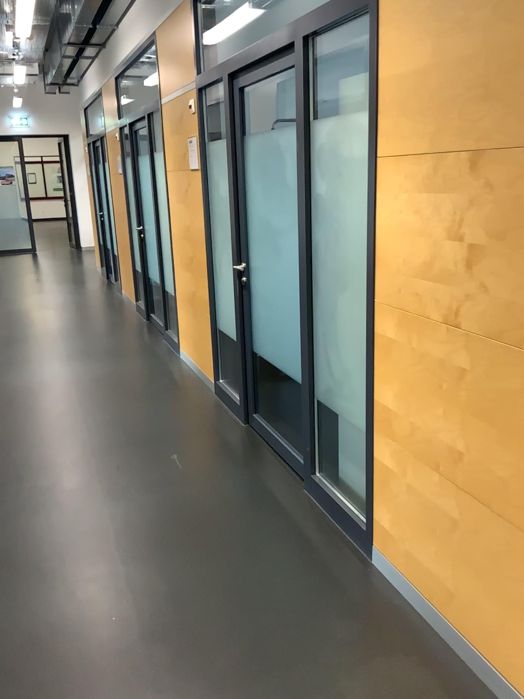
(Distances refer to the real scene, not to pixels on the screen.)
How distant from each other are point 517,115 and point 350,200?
132 cm

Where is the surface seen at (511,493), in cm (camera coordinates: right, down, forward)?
(68, 39, 171)

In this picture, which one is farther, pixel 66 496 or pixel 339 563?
pixel 66 496

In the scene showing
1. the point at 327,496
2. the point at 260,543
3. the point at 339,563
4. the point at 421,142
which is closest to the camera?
the point at 421,142

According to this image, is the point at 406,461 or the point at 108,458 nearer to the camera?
the point at 406,461

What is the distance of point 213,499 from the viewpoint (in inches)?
119

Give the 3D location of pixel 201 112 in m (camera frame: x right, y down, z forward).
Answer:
(-0.39, -1.55, 4.03)

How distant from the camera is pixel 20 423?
13.2 feet

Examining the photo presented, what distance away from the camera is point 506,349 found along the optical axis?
1651mm

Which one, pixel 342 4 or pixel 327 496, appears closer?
pixel 342 4

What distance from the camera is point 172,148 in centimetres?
453

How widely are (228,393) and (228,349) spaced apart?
1.00ft

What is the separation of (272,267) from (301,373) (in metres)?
1.51

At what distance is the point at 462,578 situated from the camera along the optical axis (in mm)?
1965

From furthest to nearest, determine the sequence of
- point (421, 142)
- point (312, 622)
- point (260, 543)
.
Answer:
point (260, 543) > point (312, 622) > point (421, 142)

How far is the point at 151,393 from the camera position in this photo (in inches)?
175

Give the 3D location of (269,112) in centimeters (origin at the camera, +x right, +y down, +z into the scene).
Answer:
(5, -172, 449)

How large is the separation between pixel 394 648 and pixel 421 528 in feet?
1.29

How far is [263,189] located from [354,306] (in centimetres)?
232

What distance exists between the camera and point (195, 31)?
3.98 m

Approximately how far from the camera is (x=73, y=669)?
204 centimetres

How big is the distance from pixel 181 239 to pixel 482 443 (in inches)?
130

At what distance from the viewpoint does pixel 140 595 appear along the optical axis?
237 centimetres
